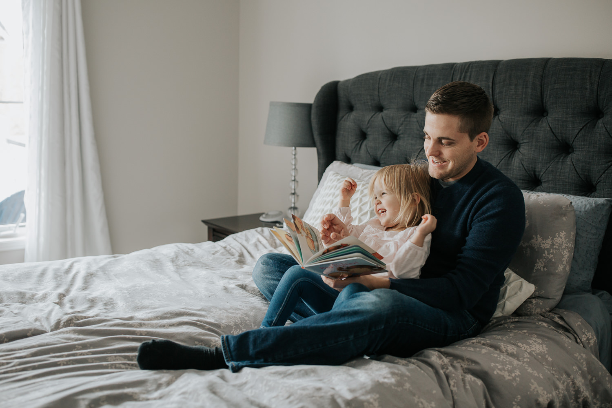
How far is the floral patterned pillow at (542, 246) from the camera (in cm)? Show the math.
Endpoints: (552, 194), (528, 315)
True span ≈ 38.4 cm
Apparent span = sqrt((552 - 528)^2 + (315 - 194)^2) = 123 px
Focal length ≈ 440 px
Depth = focal length * true span / apparent span = 440 * 38.4 / 123 = 137.4 cm
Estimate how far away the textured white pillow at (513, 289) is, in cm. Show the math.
Endpoints: (508, 267), (494, 317)
True span ≈ 15.6 cm
Apparent span = sqrt((508 - 494)^2 + (317 - 267)^2) = 52 px
Depth = focal length * true span / apparent span = 440 * 15.6 / 52 = 132.0 cm
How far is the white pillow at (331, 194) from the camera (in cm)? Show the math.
Endpoints: (303, 216), (375, 215)
True span ≈ 31.9 cm
Apparent span = sqrt((375 - 303)^2 + (216 - 215)^2) = 72 px
Depth = focal length * true span / apparent span = 440 * 31.9 / 72 = 194.9 cm
